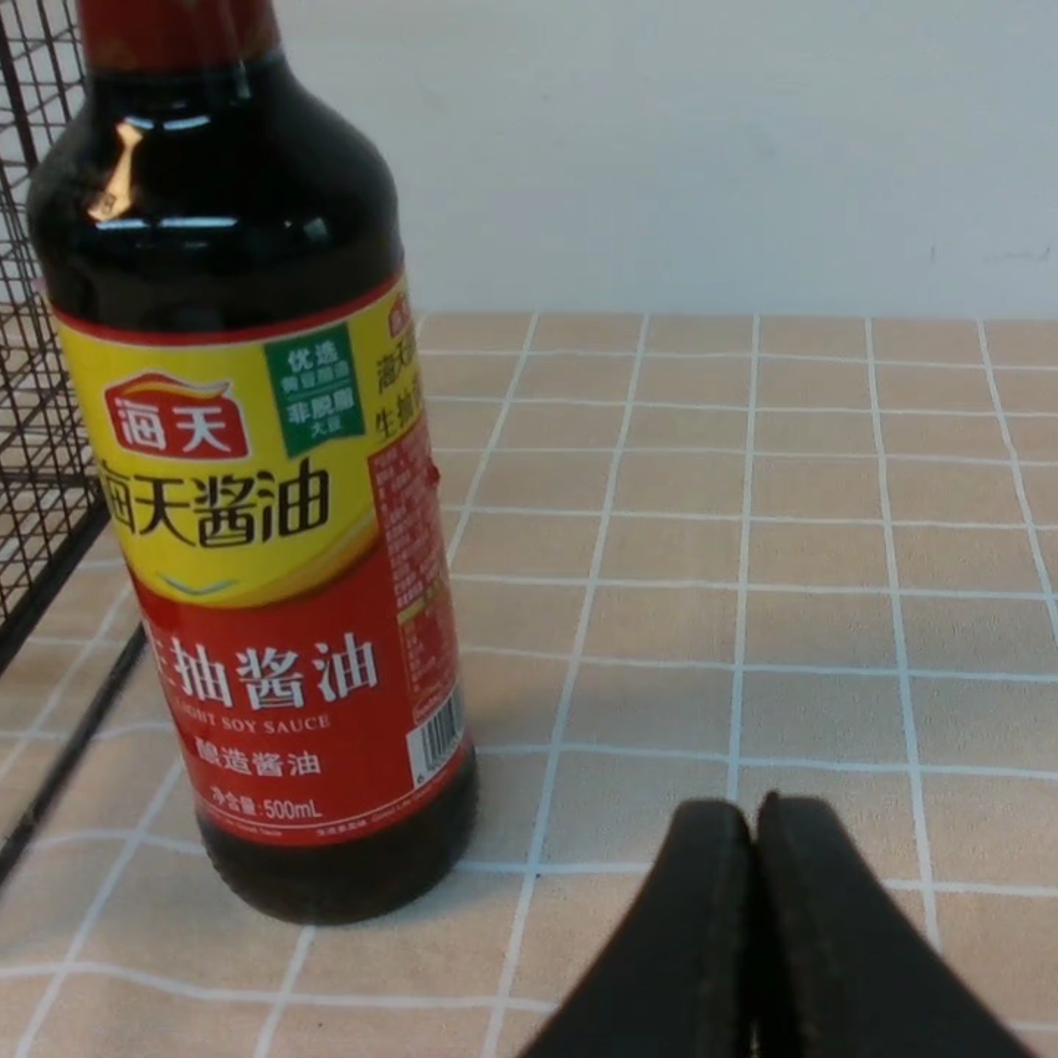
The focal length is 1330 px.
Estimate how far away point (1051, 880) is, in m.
0.318
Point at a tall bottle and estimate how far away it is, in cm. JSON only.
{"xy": [215, 237], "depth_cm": 20.4}
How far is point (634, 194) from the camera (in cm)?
54.7
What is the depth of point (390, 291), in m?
0.233
